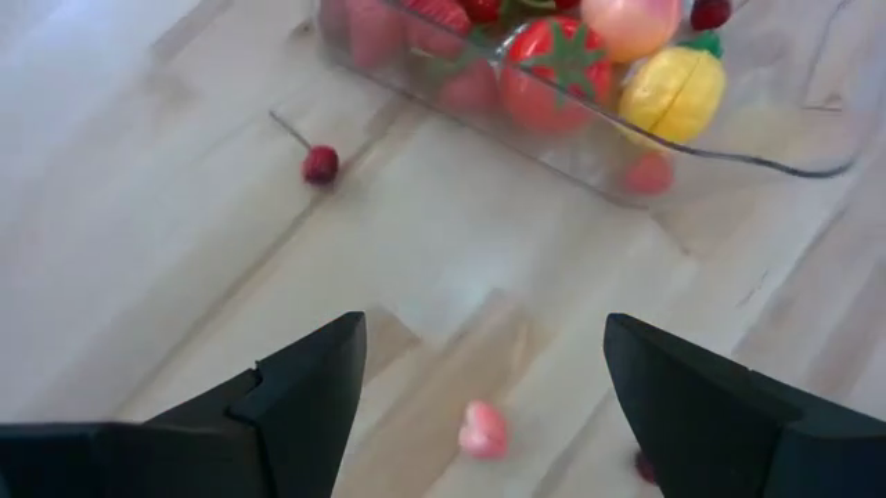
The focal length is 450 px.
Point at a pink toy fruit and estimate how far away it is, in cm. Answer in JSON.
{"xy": [485, 428], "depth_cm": 22.1}
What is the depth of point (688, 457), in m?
0.076
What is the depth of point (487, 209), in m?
0.250
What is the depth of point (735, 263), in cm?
26.9
